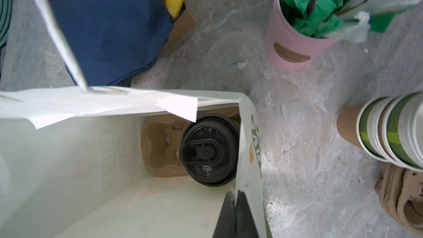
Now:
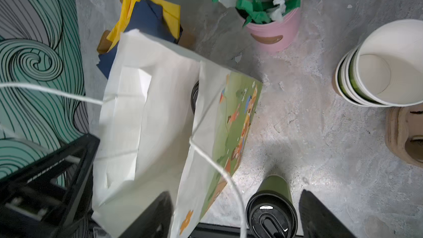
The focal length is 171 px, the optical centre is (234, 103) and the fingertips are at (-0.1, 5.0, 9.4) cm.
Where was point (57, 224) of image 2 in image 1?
out of view
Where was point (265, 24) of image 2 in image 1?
[309, 37]
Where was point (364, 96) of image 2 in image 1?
[399, 154]
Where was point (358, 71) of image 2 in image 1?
[414, 130]
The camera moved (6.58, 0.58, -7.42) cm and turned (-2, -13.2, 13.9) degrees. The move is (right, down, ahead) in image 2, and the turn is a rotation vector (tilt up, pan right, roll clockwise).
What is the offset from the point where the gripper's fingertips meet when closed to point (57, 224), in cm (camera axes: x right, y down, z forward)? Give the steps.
In image 1: out of view, so can't triangulate
Depth by eye ~ 15.4 cm
Right of the camera ~ -16.1 cm
Down from the camera ~ 10.2 cm
Offset = (right, down, depth) - fingertips = (-16.1, 10.2, 15.4) - (-0.1, 5.0, 9.4) = (-16.0, 5.2, 6.0) cm
Between the fingers? no
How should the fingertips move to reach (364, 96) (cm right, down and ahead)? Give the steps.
In image 1: (399, 154)
Lens distortion: small
Without the rotation = (399, 154) rotated by (2, 13.2, -13.9) degrees = (508, 103)
Shift in x = 508 - 364 = 144 px
Pixels from centre = 508 - 234 = 274 px
Depth = (focal length * move right - pixels from centre * move ahead) / shift = (171 * 6.58 - 274 * (-7.42)) / 144 = (1125.18 - (-2033.08)) / 144 = 3158.26 / 144 = 21.9 cm
Right of the camera = (x - centre x) * depth / focal length = (364 - 234) * 21.9 / 171 = 16.6 cm
Down from the camera = (y - centre y) * depth / focal length = (96 - 103) * 21.9 / 171 = -0.9 cm
Offset = (right, down, depth) - fingertips = (16.6, -0.9, 21.9) - (-0.1, 5.0, 9.4) = (16.7, -5.9, 12.5) cm
Between the fingers? no
